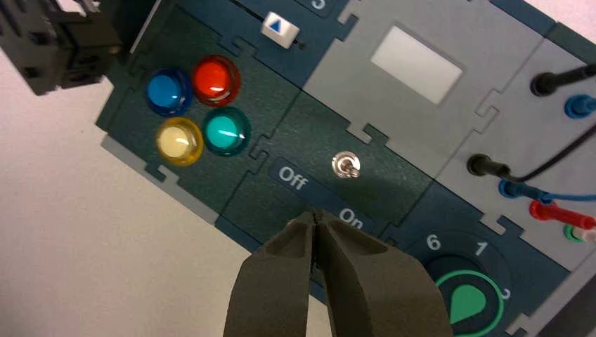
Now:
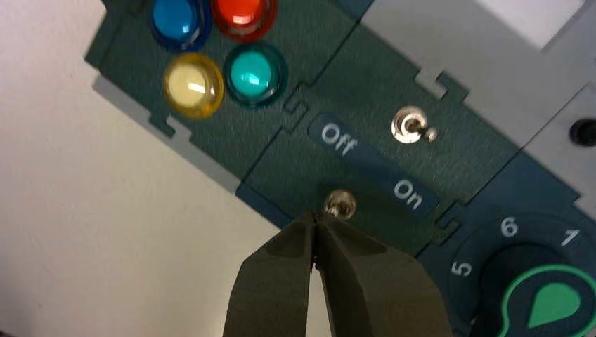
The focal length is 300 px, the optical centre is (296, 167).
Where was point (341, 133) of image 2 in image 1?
[295, 173]
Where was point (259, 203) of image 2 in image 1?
[234, 232]
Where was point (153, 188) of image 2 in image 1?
[149, 225]
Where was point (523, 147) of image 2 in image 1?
[436, 177]
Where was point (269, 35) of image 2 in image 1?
[235, 101]
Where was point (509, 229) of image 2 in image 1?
[434, 244]
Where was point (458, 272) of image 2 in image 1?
hidden
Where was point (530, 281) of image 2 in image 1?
[447, 283]
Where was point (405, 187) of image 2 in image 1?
[348, 213]
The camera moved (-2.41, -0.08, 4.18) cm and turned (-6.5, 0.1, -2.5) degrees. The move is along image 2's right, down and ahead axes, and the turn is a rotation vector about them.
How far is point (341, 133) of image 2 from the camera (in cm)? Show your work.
Same point in image 1: (295, 173)
Lens distortion: small
Corrected for the turn = (295, 173) rotated by (6.5, -0.1, 2.5) degrees = (295, 139)
Parallax in x = 295 - 341 = -46 px
Pixels from centre = 295 - 296 = -1 px
Depth = (focal length * move right - pixels from centre * move ahead) / parallax = (300 * (-2.41) - (-1) * 4.18) / (-46) = (-723 - (-4.18)) / (-46) = -718.82 / (-46) = 15.6 cm
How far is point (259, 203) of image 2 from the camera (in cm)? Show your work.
Same point in image 1: (234, 232)
Lens distortion: small
Corrected for the turn = (234, 232) rotated by (6.5, -0.1, 2.5) degrees = (233, 194)
Parallax in x = 233 - 259 = -26 px
Pixels from centre = 233 - 296 = -63 px
Depth = (focal length * move right - pixels from centre * move ahead) / parallax = (300 * (-2.41) - (-63) * 4.18) / (-26) = (-723 - (-263.34)) / (-26) = -459.66 / (-26) = 17.7 cm
